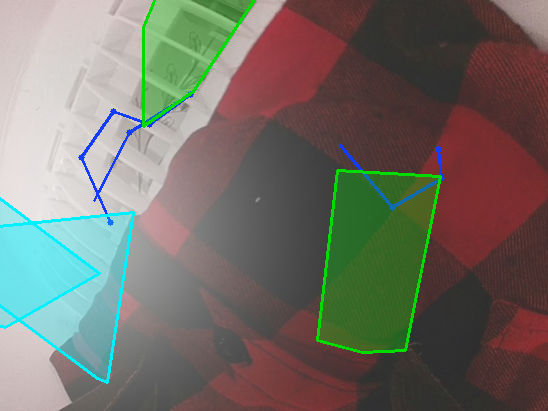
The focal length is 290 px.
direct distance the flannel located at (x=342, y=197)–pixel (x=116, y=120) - 9.5 cm
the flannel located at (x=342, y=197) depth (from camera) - 7.1 cm
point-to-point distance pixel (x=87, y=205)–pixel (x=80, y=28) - 8.4 cm
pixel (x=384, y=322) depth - 7.6 cm
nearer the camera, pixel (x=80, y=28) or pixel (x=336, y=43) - Pixel (x=336, y=43)
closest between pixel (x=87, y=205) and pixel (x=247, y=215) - Pixel (x=247, y=215)
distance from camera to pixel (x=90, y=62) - 10.1 cm
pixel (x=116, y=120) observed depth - 10.5 cm
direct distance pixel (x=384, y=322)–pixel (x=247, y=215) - 5.0 cm
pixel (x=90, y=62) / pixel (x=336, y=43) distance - 10.4 cm
